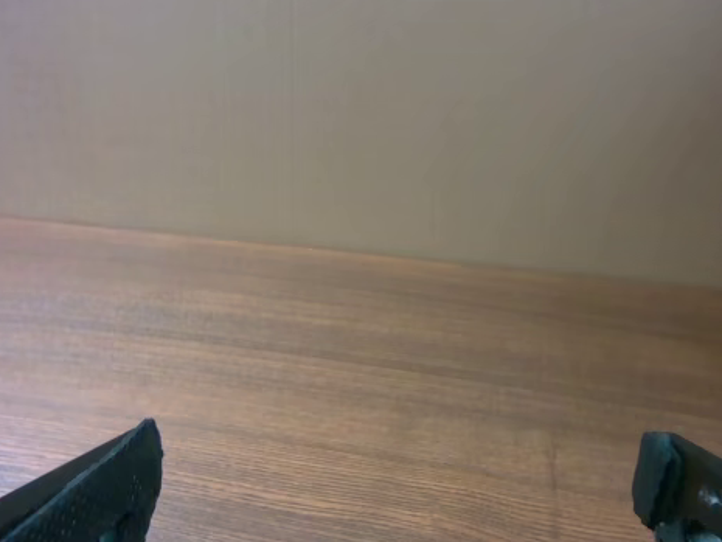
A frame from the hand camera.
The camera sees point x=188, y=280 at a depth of 57 centimeters.
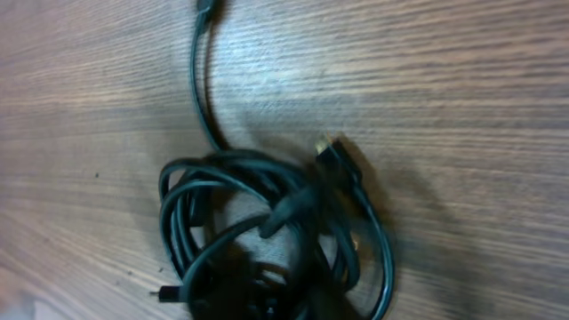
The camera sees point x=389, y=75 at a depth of 12 centimeters.
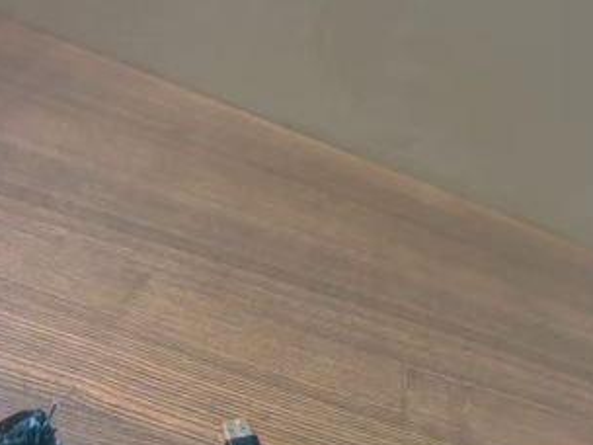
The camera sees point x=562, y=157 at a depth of 60 centimeters.
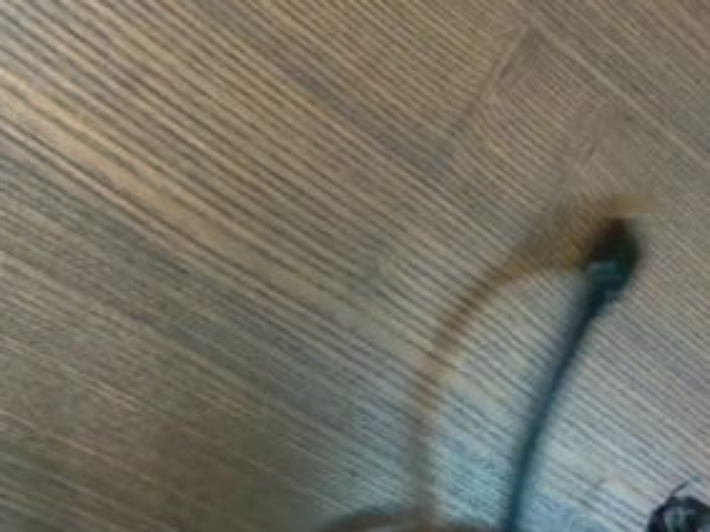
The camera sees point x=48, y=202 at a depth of 17 centimeters.
